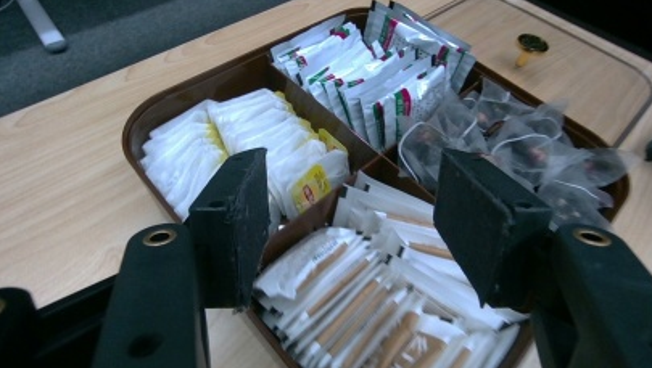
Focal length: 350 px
[request] Measured from the camera, is the spot at (x=23, y=15) farther than the spot at (x=401, y=143)? Return a boolean.
[reply] True
[request] The spot at (x=211, y=63): more than 20 centimetres from the lens or not? Return a boolean.
[reply] True
[request] What is the distance between the spot at (x=219, y=34) and the spot at (x=28, y=15), measured point to point? I need it in centimetres. A rough figure will do. Write numbers in words.
[reply] One hundred fifty-three centimetres
[request] Is the spot at (x=28, y=15) in front of the spot at (x=219, y=34), as seen from the camera? Return a boolean.
[reply] False
[request] depth of the spot at (x=276, y=185)
I need it in centimetres. A rough figure will do. Write numbers in words.
[reply] Twenty-three centimetres
[request] Depth estimate for the spot at (x=519, y=102), please. I need it in centimetres. A rough figure will do. Write numbers in words.
[reply] Twenty-six centimetres
